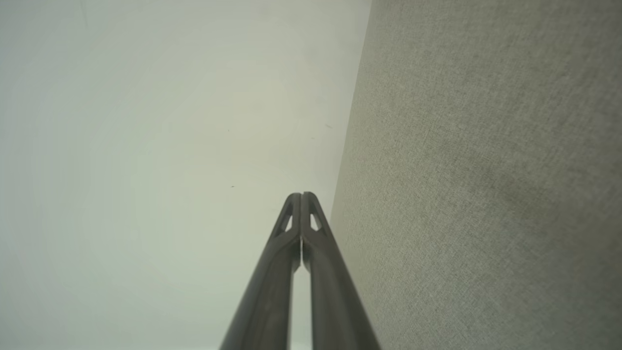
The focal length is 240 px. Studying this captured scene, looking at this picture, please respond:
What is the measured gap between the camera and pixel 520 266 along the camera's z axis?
0.393 ft

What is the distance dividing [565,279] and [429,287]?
9.4 cm

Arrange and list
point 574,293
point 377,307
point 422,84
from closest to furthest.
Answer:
point 574,293, point 422,84, point 377,307

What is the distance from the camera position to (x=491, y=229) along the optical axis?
13.8 cm

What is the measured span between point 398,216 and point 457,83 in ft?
0.399

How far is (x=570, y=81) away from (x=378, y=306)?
0.240 metres

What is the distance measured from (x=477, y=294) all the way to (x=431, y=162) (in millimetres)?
99

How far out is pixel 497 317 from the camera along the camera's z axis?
12.8 centimetres

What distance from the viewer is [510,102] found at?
0.444 ft

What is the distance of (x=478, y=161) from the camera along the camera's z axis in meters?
0.151

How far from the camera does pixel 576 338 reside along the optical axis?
9.3 cm

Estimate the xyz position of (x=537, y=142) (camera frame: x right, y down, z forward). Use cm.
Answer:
(11.3, -1.7, 11.9)

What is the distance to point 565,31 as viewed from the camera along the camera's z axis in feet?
0.360

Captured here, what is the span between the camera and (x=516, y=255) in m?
0.123

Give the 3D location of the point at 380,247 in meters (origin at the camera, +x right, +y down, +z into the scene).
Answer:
(0.076, 0.080, 0.261)

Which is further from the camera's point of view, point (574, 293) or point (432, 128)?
point (432, 128)

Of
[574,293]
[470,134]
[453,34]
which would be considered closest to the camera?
[574,293]

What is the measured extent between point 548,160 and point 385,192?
6.13 inches

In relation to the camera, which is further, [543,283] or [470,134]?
[470,134]

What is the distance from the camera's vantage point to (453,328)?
156mm

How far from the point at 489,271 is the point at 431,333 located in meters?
0.077

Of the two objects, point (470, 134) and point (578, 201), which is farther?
point (470, 134)

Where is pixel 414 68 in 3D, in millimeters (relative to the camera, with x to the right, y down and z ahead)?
(97, -99, 233)
